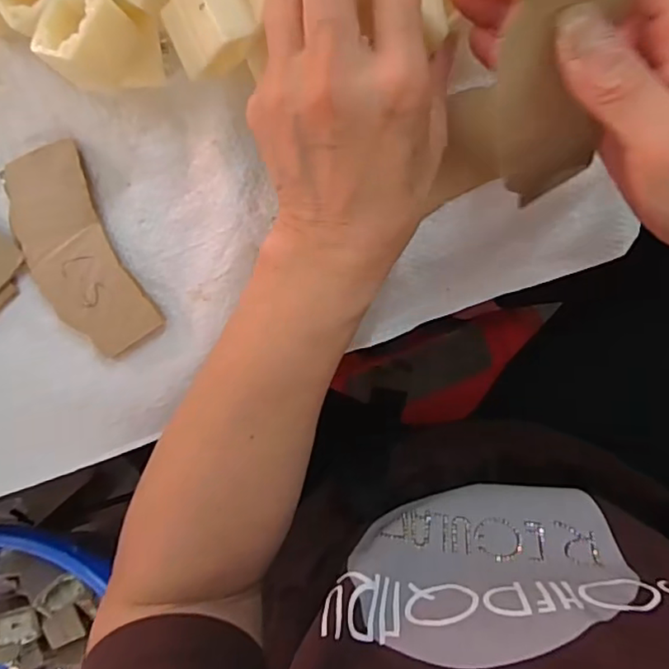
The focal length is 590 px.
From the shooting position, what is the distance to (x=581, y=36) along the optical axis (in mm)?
185

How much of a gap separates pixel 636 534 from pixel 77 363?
307mm

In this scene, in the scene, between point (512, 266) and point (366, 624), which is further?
point (512, 266)

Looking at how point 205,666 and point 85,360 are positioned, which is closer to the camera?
point 205,666

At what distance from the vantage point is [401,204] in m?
0.226

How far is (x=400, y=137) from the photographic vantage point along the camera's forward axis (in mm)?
206

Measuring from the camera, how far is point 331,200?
225 mm

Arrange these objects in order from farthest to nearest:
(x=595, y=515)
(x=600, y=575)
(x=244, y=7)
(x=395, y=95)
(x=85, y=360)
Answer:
(x=85, y=360)
(x=595, y=515)
(x=600, y=575)
(x=244, y=7)
(x=395, y=95)

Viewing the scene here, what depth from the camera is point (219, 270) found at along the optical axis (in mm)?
306

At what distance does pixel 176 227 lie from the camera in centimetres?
31.7

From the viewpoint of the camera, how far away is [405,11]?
7.79 inches

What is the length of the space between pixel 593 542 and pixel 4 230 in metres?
0.349

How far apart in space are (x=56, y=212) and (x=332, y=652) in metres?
0.249

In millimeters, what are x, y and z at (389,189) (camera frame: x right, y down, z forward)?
(21, -55, 219)

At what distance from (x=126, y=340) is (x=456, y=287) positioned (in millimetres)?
181

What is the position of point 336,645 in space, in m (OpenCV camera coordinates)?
(0.001, 0.123, 0.239)

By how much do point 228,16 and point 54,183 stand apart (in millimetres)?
135

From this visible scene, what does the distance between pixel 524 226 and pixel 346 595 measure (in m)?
0.198

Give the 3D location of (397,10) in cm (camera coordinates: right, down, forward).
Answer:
(2.2, -11.1, 19.8)

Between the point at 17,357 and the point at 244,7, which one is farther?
the point at 17,357

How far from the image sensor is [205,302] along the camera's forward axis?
31.2 centimetres

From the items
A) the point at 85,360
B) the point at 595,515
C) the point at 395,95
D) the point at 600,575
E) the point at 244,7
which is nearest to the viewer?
the point at 395,95

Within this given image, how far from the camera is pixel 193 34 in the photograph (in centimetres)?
24.1
